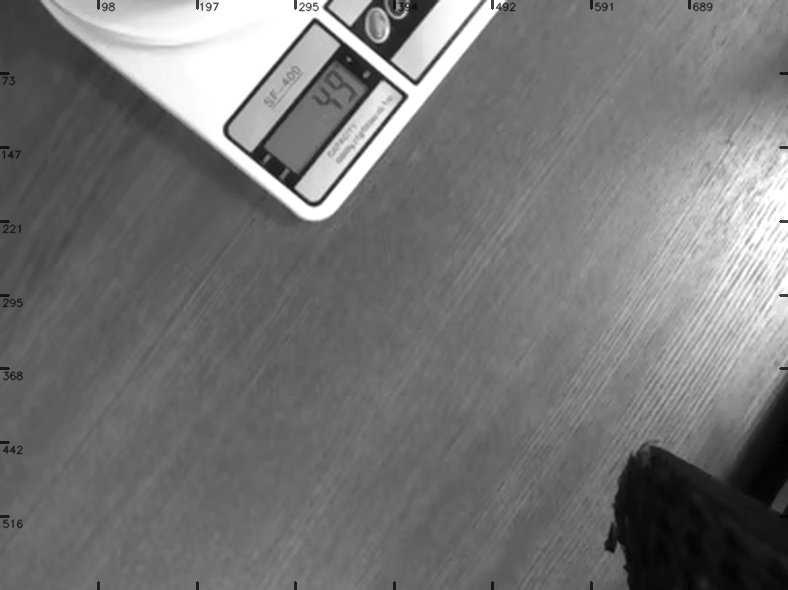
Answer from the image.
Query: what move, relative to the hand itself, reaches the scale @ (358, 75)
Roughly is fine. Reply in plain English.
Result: It needs 2 cm to the right, 1 cm up and 24 cm forward.
